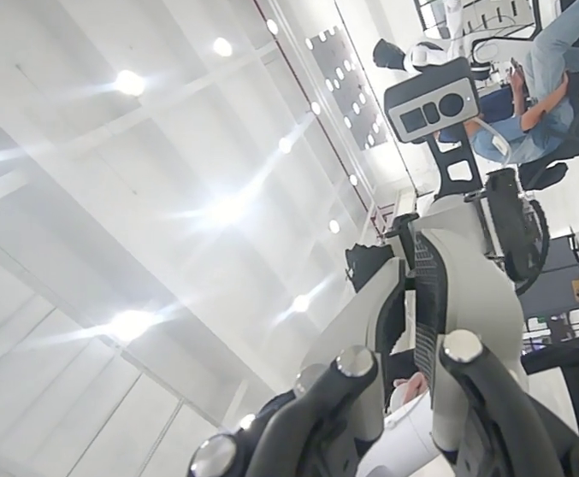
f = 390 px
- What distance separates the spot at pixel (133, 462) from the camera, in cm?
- About 493.7 cm from the camera.
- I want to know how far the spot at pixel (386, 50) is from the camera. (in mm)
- Approximately 2785 mm.
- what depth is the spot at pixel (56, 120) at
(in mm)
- Around 4831 mm.
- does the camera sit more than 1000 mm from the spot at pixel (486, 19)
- yes
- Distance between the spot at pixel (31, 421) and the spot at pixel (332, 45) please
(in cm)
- Straight line: 644.7 cm.
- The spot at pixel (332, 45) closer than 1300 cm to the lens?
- yes
